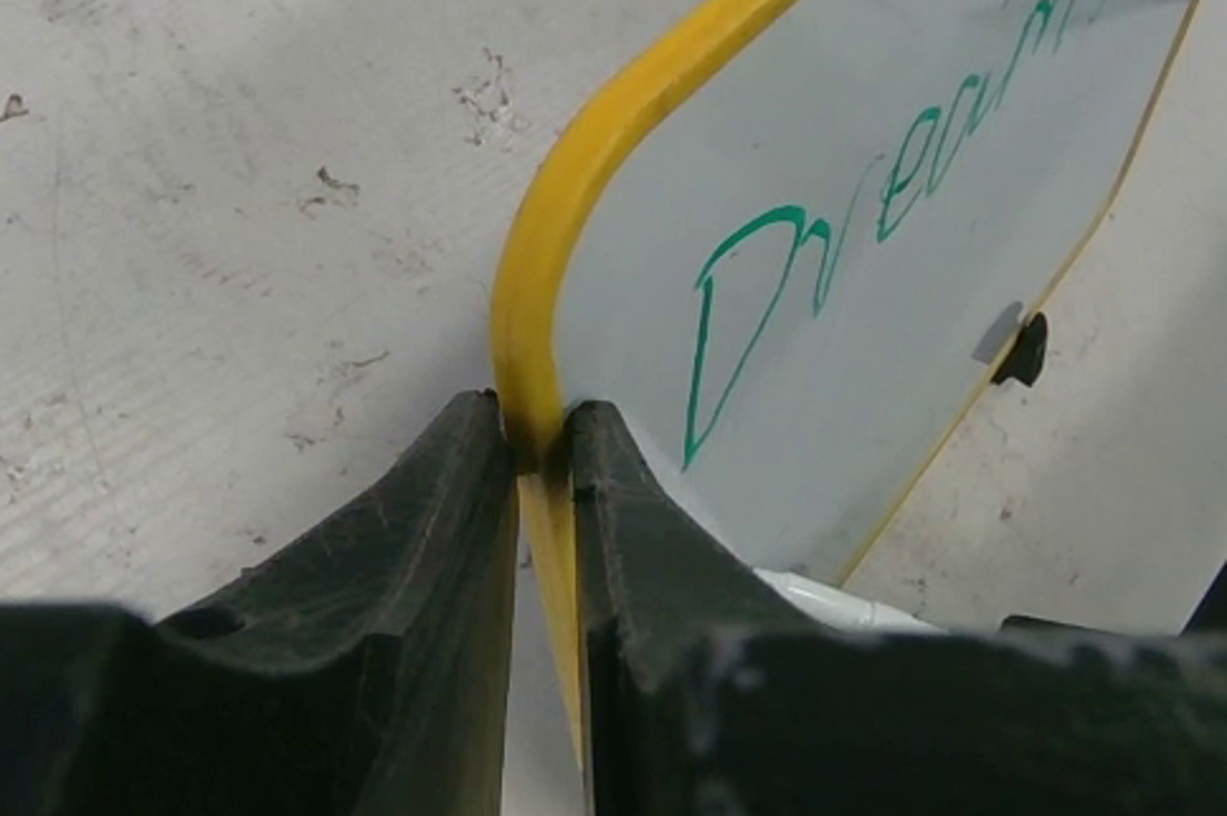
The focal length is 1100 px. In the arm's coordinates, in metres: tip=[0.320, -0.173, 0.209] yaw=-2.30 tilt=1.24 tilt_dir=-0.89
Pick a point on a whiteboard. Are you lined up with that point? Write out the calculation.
Whiteboard: at (825, 186)
Going straight down, the gripper lands at: (267, 542)
Offset right in the picture ≈ 0.047 m
Offset up in the picture ≈ 0.042 m
Picture right, in the arm's axes = (cos(yaw), sin(yaw)) = (cos(-2.30), sin(-2.30)) = (-0.666, -0.746)
Picture up, in the arm's axes = (-sin(yaw), cos(yaw)) = (0.746, -0.666)
Move = offset right * picture right + offset up * picture up = 0.047 * (-0.666, -0.746) + 0.042 * (0.746, -0.666) = (0.000, -0.063) m
Target = tip + move = (0.320, -0.173) + (0.000, -0.063) = (0.320, -0.236) m
Distance to move = sqrt(0.000^2 + (-0.063)^2) = 0.063 m
Lined up (within 0.02 m)? 0.063 >= 0.02, so no
